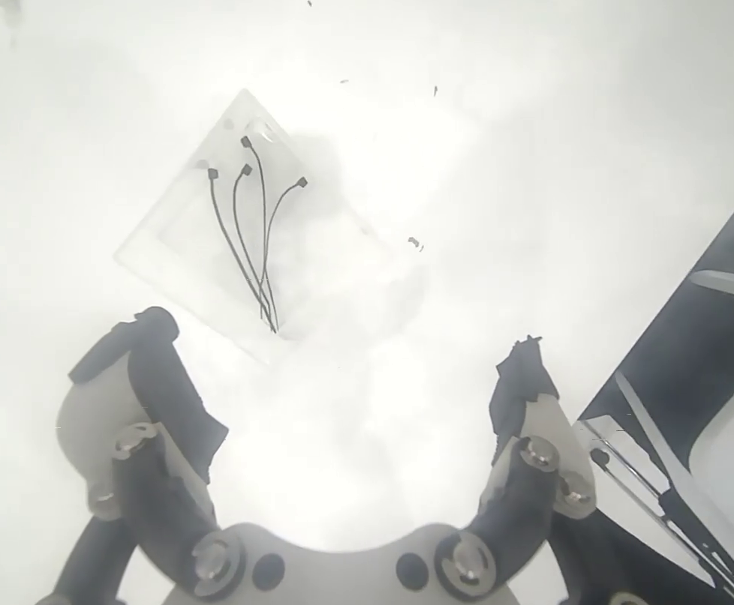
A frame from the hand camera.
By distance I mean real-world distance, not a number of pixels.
How far off is the spot at pixel (44, 576) from the spot at pixel (515, 486)? Reply in plain English. 43.4 centimeters or so.
At what distance from the camera does the spot at pixel (170, 130) appear? Reply in plain English. Approximately 17.3 centimeters.
How far away does the spot at pixel (143, 55) sit from the point where this was shot? Reply in plain English. It's about 16.2 centimeters away.
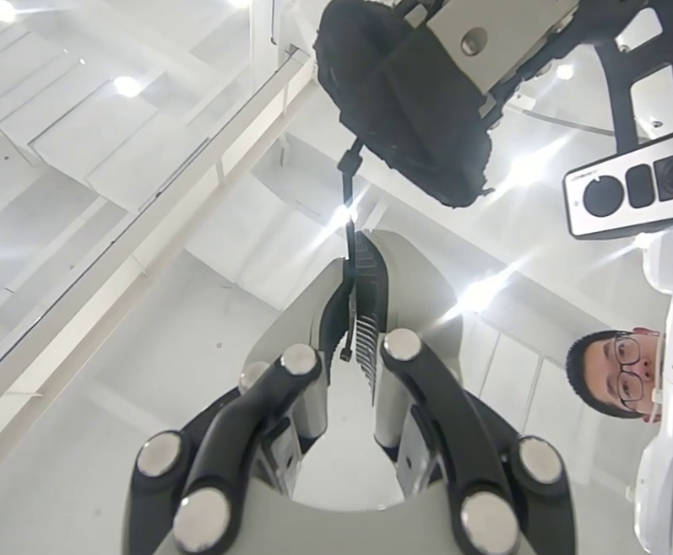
How far off is the spot at pixel (539, 260) from the spot at pixel (533, 332)? Reply in plain English. 109.3 centimeters or so.
At what distance from the camera does the spot at pixel (534, 163) appear? Reply in plain English. Approximately 560.4 centimeters.
How far away does the spot at pixel (539, 260) sit from the point where this was shot? Reply in plain English. It's about 545.4 centimeters away.
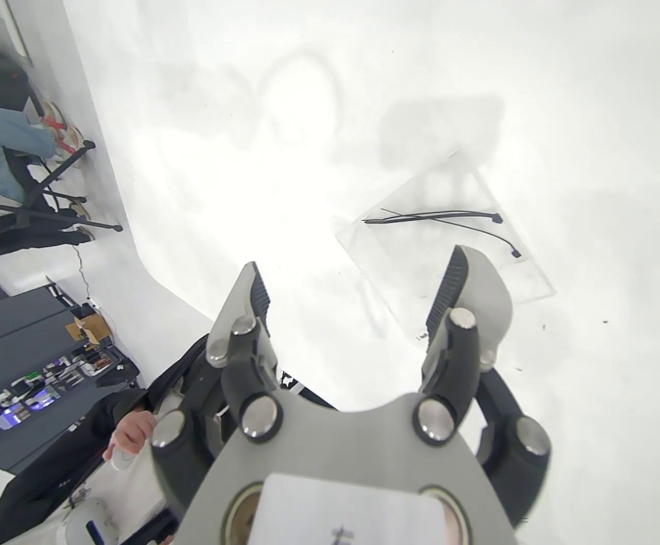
How far off is the spot at pixel (244, 351) from the spot at pixel (584, 483)? Reply in plain English. 31.4 centimeters or so.
At what distance from the camera does the spot at pixel (185, 189) appear? Reply in plain English. Approximately 27.5 centimeters.
How far away does the spot at pixel (595, 113) sit from the point where this was shot? Reply in plain English. It's about 11.4 centimeters away.
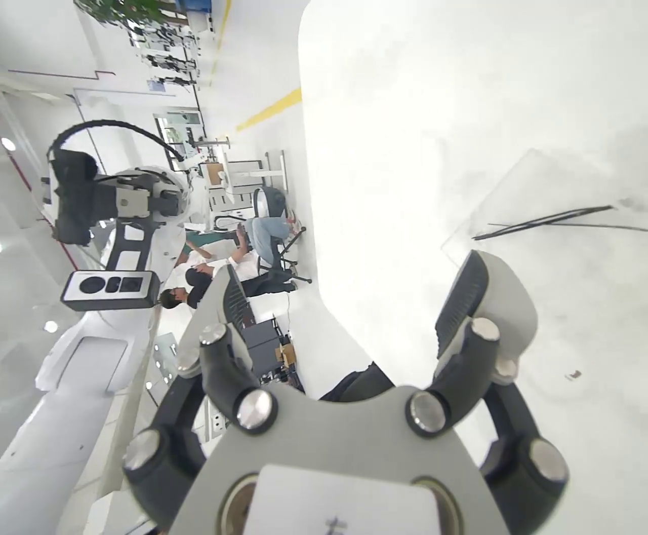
How far off is the spot at pixel (91, 296) from the spot at pixel (366, 325)? Reply in plain English. 35.3 centimeters or so.
At what distance from the camera does the spot at pixel (265, 494) appear? Reply in plain English. Approximately 4.9 centimeters.
How far away does the spot at pixel (355, 51) sit from the point where this was shot? Reply in plain English. It's about 29.1 centimeters away.
